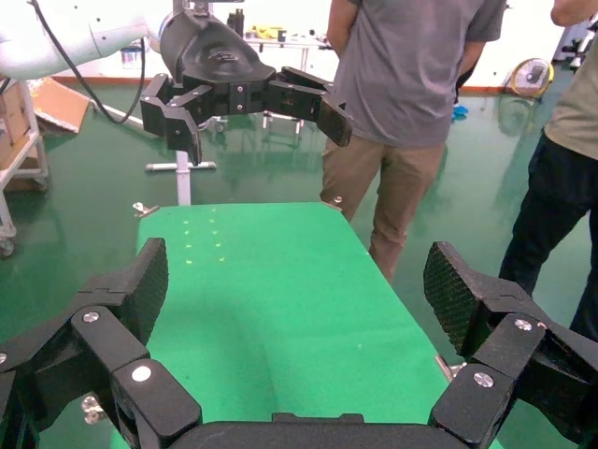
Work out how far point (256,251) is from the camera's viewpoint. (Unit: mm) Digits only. 1118
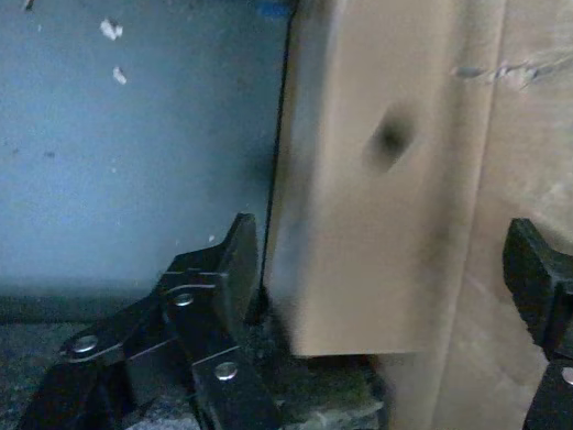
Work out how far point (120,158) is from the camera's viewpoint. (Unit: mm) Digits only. 271
